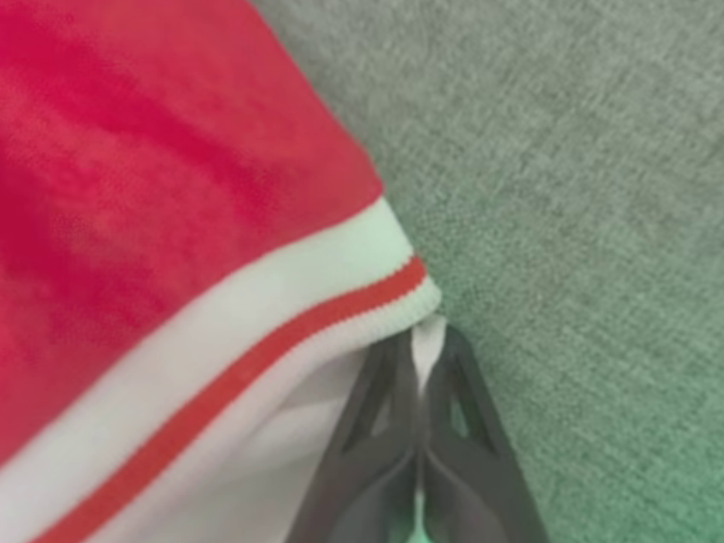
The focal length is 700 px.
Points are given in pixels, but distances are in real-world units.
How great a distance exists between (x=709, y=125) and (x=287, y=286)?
0.06 metres

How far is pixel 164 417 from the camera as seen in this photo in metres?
0.09

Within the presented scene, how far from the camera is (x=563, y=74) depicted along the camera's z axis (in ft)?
0.30

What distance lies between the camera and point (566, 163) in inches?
3.57

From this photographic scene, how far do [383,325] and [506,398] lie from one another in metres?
0.02

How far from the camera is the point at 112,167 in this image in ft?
0.30

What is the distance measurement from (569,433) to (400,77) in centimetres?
5.3

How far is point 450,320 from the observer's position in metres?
0.09

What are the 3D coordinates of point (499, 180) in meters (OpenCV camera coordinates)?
(0.018, -0.012, 0.091)

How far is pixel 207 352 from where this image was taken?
89mm

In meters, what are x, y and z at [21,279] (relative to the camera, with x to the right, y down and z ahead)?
(-0.043, 0.001, 0.093)

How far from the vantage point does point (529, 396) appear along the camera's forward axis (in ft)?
0.30

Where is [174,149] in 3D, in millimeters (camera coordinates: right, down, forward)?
(-23, -15, 90)

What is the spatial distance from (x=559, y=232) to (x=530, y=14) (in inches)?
1.14

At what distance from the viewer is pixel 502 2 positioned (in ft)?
0.30

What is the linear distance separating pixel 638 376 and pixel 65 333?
7.5 centimetres

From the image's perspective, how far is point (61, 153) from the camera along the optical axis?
91 mm

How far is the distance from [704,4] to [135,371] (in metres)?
0.09
